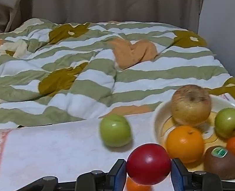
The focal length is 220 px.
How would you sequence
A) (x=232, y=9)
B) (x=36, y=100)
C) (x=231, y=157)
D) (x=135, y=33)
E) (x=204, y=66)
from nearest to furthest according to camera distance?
(x=231, y=157)
(x=36, y=100)
(x=204, y=66)
(x=232, y=9)
(x=135, y=33)

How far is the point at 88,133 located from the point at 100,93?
1.143 ft

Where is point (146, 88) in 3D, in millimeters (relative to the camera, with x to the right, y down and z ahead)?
(104, -25, 791)

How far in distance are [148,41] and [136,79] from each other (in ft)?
0.798

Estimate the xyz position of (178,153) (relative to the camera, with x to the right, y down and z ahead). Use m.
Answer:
(0.085, 0.082, 0.293)

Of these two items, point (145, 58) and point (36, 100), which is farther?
point (145, 58)

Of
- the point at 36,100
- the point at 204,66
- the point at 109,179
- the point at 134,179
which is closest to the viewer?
the point at 109,179

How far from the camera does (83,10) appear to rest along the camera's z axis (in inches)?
53.59

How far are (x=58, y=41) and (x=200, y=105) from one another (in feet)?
3.043

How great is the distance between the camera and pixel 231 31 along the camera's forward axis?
1011 mm

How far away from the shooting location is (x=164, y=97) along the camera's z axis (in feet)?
2.206

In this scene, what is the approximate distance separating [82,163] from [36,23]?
1.125 meters

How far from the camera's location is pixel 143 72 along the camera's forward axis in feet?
2.868

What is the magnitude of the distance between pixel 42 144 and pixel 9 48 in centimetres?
82.9

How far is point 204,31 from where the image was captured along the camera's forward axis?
50.61 inches

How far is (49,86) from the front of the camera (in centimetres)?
76.2

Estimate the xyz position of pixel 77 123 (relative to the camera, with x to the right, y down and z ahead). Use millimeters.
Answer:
(-76, 51, 406)

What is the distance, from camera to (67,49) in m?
0.985

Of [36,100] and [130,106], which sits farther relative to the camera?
[36,100]

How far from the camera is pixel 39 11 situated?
1.290 metres

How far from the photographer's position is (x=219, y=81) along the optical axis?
2.549 ft

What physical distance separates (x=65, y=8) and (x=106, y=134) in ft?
4.091

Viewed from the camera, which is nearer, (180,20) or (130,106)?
(130,106)
